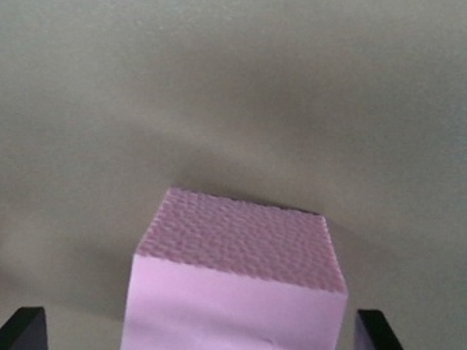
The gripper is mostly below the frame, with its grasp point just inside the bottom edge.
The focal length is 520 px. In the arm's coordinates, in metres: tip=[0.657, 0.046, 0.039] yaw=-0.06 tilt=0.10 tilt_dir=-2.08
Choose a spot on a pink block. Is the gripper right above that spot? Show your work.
Pink block: at (236, 296)
Spot straight below the gripper: (200, 339)
Offset right in the image ≈ 0.013 m
Offset up in the image ≈ 0.022 m
Image right, in the arm's axes = (cos(yaw), sin(yaw)) = (cos(-0.06), sin(-0.06)) = (0.998, -0.060)
Image up, in the arm's axes = (-sin(yaw), cos(yaw)) = (0.060, 0.998)
Move = offset right × image right + offset up × image up = 0.013 × (0.998, -0.060) + 0.022 × (0.060, 0.998) = (0.014, 0.021) m
New position = tip + move = (0.657, 0.046) + (0.014, 0.021) = (0.671, 0.067) m
Length of the move = √(0.014² + 0.021²) = 0.025 m
Lined up (within 0.02 m)? 0.025 ≥ 0.02, so no
